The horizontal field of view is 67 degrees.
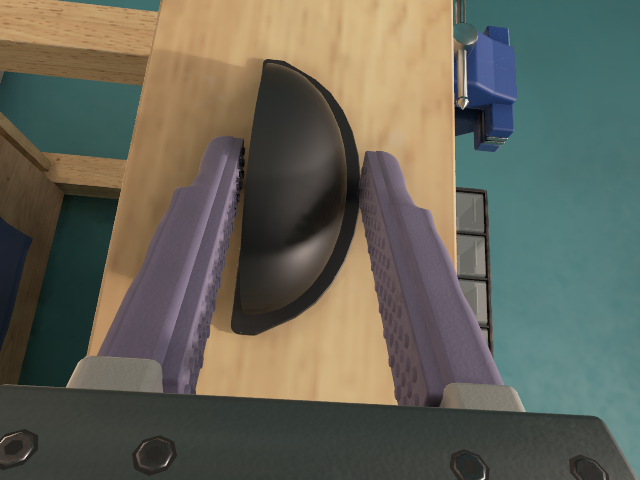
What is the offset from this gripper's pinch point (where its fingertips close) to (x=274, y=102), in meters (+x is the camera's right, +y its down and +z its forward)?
(-0.008, -0.018, -0.013)

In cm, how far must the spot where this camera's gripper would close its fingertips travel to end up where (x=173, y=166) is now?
4.6

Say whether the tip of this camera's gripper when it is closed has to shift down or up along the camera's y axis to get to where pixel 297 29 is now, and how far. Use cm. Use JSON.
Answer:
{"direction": "up", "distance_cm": 5.8}

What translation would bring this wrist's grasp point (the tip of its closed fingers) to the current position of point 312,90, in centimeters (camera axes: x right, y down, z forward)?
(0.3, -2.6, -0.1)

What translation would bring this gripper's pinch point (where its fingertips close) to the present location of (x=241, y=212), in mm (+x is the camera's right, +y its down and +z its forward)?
(-21, 16, 2)

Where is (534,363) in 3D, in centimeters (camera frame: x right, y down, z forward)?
(49.5, 28.5, 112.1)

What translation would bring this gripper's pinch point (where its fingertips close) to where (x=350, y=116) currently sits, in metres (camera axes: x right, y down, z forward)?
(0.017, -0.021, 0.017)

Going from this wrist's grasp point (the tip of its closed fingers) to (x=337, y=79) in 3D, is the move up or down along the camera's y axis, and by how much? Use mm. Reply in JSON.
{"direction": "up", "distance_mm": 37}

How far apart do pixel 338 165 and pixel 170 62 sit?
79 millimetres

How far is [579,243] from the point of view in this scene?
1.219m

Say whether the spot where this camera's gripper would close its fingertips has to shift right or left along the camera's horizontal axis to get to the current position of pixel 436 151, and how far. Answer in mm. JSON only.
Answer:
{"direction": "right", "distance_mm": 49}

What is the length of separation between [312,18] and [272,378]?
0.139 m

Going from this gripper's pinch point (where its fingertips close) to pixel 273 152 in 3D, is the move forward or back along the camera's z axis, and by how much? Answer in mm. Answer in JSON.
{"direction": "back", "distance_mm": 21}

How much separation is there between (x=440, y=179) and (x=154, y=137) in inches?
4.12

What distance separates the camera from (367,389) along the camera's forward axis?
6.07 inches

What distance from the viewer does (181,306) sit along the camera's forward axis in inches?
3.57

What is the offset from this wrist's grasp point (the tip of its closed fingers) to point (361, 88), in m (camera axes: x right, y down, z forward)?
(0.022, -0.033, 0.021)

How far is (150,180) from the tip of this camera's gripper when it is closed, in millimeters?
53

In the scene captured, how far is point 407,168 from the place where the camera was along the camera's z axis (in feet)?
0.585

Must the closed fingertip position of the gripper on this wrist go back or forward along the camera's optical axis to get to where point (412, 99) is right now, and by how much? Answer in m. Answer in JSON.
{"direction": "forward", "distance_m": 0.021}
